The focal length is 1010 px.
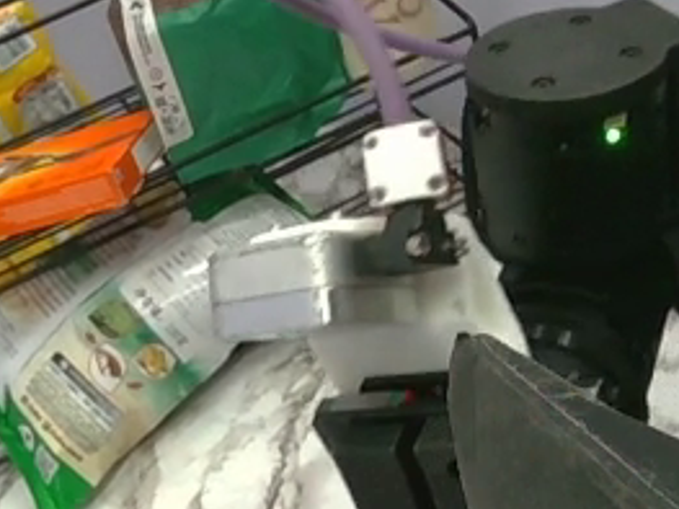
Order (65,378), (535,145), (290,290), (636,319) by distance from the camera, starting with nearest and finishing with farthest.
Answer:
(290,290) < (535,145) < (636,319) < (65,378)

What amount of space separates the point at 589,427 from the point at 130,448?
577 millimetres

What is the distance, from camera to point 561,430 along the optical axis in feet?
0.359

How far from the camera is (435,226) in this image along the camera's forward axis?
0.801ft

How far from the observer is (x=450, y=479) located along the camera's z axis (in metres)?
0.256

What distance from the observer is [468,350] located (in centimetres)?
14.8

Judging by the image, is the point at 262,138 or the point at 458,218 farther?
the point at 262,138

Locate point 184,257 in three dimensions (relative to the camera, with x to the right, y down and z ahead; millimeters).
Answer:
(-102, 1, 651)

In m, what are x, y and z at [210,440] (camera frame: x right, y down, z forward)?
(-0.086, 0.122, 0.664)

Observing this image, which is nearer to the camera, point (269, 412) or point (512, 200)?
point (512, 200)

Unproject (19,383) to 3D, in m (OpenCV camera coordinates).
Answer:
(-0.206, 0.083, 0.632)

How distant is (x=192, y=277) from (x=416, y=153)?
41.9 centimetres

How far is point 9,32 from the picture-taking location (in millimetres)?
825

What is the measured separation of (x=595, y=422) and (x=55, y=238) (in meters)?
0.586

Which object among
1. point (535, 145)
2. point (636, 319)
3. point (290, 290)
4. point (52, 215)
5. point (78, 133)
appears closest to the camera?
point (290, 290)

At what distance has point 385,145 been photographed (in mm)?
245

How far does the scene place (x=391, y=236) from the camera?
0.242 meters

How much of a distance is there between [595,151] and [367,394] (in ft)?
0.304

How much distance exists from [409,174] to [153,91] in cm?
38.9

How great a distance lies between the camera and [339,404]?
0.284 metres

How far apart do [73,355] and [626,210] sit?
1.371 ft

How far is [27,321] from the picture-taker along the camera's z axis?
0.649 metres

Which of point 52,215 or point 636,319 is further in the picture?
point 52,215
